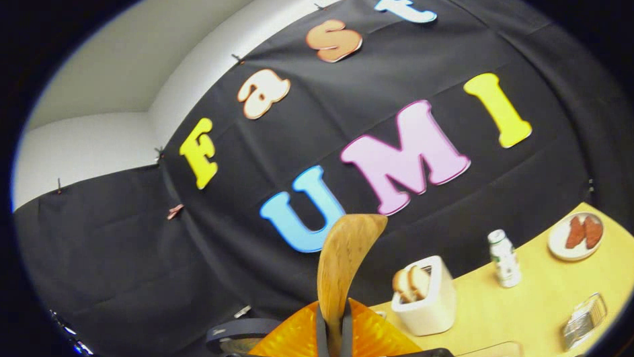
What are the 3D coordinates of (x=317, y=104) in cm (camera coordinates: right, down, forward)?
(-0.1, -31.5, 77.2)

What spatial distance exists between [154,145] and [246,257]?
1041 millimetres

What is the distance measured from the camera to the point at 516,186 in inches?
19.94

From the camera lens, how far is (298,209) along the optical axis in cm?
82.1

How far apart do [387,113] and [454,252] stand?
0.599m

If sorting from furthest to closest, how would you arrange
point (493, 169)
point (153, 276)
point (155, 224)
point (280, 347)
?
point (155, 224)
point (153, 276)
point (493, 169)
point (280, 347)

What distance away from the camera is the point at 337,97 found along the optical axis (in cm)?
74.0

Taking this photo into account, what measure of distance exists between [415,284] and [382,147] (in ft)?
1.596

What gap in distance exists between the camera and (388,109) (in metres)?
0.677

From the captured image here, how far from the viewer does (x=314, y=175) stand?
791 mm

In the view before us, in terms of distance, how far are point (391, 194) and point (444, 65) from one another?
58.4 centimetres

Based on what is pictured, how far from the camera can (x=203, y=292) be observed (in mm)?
900

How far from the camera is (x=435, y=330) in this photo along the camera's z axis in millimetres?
355

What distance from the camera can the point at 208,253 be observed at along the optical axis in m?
0.912

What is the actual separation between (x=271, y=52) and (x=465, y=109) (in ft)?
2.764

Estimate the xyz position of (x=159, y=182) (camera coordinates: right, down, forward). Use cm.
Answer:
(-97.7, -0.9, 108.2)

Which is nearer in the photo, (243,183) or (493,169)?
(493,169)

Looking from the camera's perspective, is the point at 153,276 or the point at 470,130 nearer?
the point at 470,130

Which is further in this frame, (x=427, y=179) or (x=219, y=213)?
(x=219, y=213)

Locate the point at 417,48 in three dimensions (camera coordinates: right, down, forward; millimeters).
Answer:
(358, -573, 611)

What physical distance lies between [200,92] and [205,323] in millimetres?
1487

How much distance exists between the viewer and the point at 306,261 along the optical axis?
0.837 metres

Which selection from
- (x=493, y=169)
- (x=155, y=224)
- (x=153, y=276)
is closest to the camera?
(x=493, y=169)
